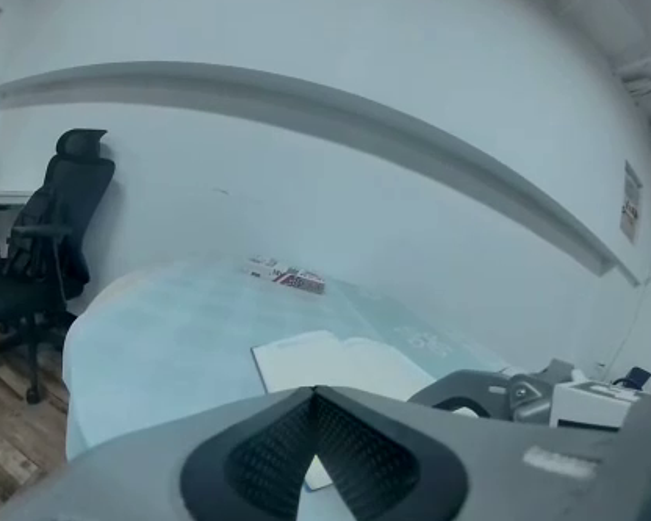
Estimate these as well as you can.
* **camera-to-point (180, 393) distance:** 0.194 meters
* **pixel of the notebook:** (330, 362)
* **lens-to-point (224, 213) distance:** 0.985 meters
